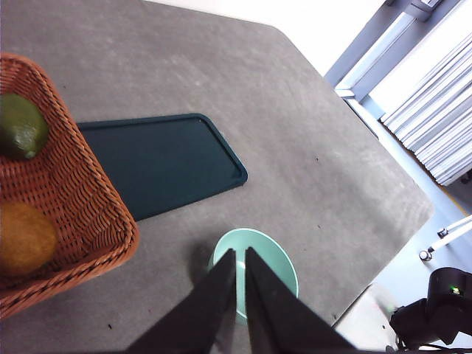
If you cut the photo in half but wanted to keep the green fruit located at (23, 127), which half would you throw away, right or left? right
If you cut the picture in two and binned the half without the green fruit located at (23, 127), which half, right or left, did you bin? right
